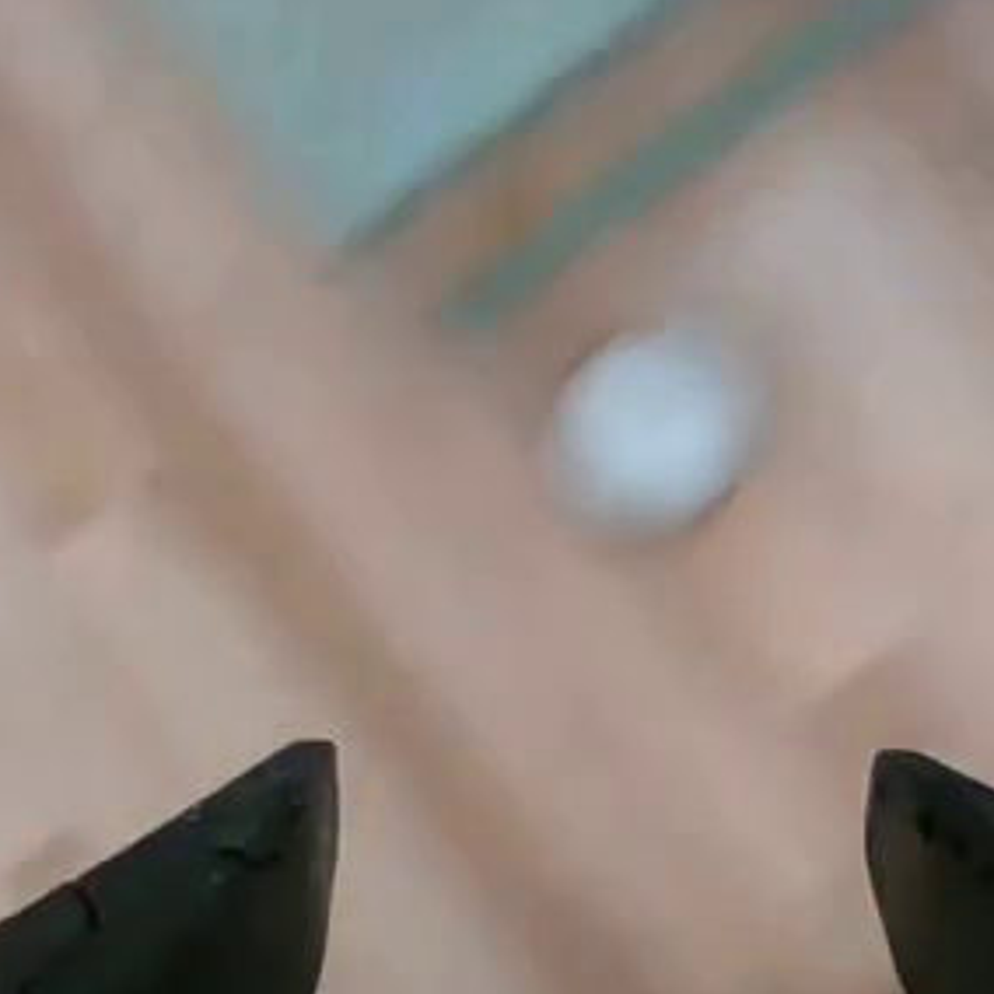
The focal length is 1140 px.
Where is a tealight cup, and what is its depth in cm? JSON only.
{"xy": [645, 428], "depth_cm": 33.4}
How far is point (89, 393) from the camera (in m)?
0.38
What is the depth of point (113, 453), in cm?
38.4
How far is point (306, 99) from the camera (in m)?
0.36
